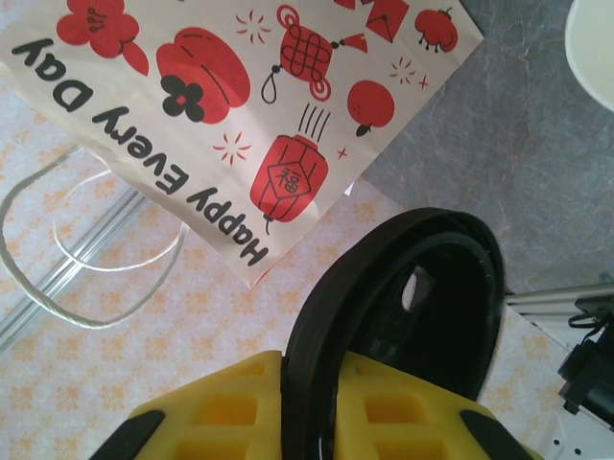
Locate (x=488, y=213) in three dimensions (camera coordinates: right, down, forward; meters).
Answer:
(0.244, -0.019, 0.512)

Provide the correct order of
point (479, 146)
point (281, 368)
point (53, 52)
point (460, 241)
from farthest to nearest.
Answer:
point (479, 146) → point (53, 52) → point (460, 241) → point (281, 368)

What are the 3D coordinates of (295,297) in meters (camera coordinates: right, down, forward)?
(-0.033, 0.145, 0.770)

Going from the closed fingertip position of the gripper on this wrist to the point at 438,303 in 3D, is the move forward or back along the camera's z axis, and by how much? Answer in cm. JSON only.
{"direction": "forward", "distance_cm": 4.9}

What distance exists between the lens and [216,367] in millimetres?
746

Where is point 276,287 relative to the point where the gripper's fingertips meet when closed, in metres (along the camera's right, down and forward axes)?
(-0.071, 0.089, 0.684)

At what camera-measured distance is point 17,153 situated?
21.88 inches

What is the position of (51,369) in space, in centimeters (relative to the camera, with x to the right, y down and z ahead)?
(-53.4, 29.3, 76.3)

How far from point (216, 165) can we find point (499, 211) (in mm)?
394

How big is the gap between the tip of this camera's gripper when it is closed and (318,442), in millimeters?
22

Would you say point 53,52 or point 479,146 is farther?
point 479,146

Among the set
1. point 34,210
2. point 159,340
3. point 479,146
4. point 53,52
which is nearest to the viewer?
point 53,52

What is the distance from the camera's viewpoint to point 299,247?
79.5 cm

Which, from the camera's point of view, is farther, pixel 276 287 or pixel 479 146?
pixel 276 287

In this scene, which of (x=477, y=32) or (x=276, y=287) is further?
(x=276, y=287)

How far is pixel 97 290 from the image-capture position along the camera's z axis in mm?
795

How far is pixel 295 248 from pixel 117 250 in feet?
1.274

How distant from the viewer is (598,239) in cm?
39.7

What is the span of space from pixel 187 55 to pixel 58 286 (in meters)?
0.761

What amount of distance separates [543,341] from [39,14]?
34.25 inches

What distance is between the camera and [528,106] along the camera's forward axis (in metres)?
0.321

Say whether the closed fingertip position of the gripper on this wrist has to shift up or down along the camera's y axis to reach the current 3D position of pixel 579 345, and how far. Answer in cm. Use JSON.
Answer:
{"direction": "down", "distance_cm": 10.3}

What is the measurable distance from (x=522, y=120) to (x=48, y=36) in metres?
0.362

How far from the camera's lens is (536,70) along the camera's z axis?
28.7 cm

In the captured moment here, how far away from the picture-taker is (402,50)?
27.7cm

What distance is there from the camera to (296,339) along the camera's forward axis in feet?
0.257

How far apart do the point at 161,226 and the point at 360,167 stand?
65.7 cm
